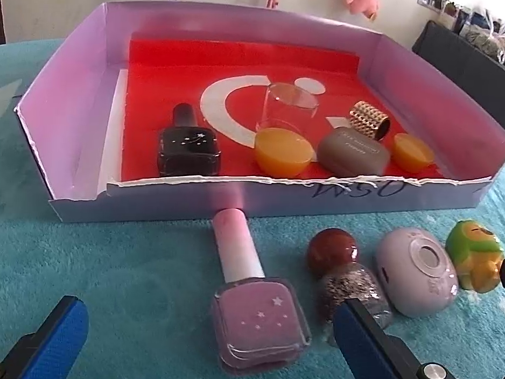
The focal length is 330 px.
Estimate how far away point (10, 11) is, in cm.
96.9
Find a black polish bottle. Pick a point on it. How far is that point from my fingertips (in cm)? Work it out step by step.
Where the fingertips would meet: pixel (208, 296), depth ≈ 13.1 cm
Black polish bottle: pixel (189, 143), depth ≈ 18.0 cm
Ahead = object depth − fingertip depth = 18.0 − 13.1 = 4.9 cm
Right of the fingertips ≈ -1.1 cm
Down from the fingertips ≈ -7.1 cm
Straight-line distance = √(ahead² + right² + down²) = √(4.9² + (-1.1)² + (-7.1)²) = 8.7 cm
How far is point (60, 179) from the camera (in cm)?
15.8
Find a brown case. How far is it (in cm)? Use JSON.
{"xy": [353, 151], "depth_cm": 20.3}
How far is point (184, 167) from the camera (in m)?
0.18
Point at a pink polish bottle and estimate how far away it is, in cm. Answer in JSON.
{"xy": [258, 316], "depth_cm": 11.9}
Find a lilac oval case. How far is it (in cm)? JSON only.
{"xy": [419, 279], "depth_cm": 13.2}
